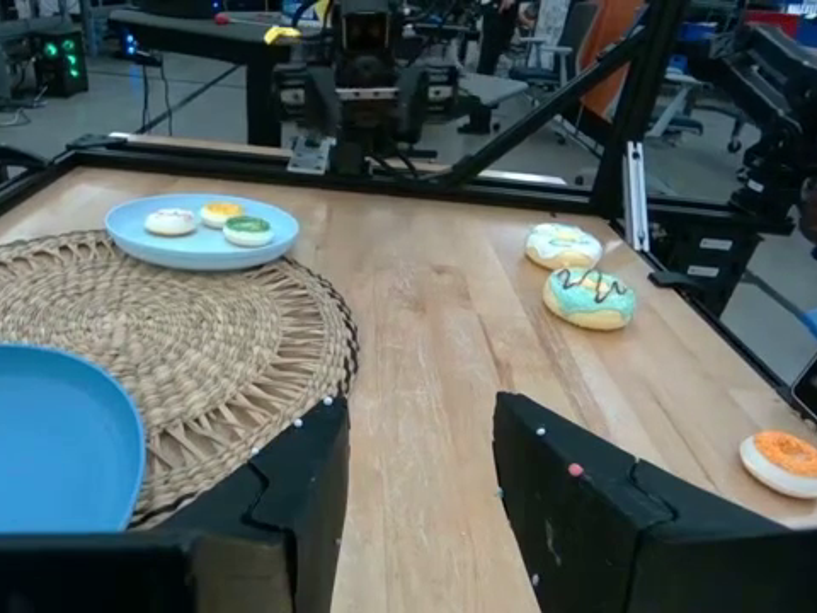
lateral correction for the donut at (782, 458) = right: 0.250 meters
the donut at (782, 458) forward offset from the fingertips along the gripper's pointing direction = 0.194 meters
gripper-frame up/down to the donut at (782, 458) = down: 0.147 meters
